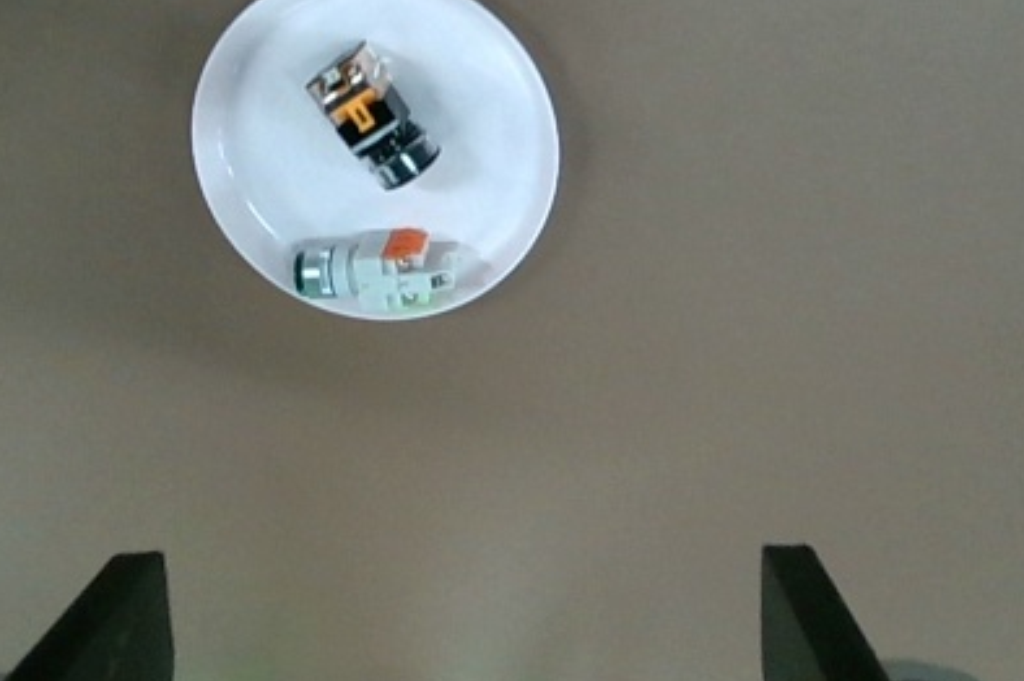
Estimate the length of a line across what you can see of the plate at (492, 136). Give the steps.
Real size ≈ 18.3 cm
Edges: (193, 144), (560, 144)
Size in pixels = 560 − 193 = 367 px
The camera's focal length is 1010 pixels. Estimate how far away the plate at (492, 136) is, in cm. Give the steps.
Depth = focal length × real size ÷ size in pixels = 1010 × 18.3 ÷ 367 = 50.4 cm
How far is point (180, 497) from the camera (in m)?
0.602
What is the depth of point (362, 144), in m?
0.478
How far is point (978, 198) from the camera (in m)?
0.510
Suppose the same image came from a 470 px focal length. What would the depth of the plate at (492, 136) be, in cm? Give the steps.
Depth = focal length × real size ÷ size in pixels = 470 × 18.3 ÷ 367 = 23.4 cm
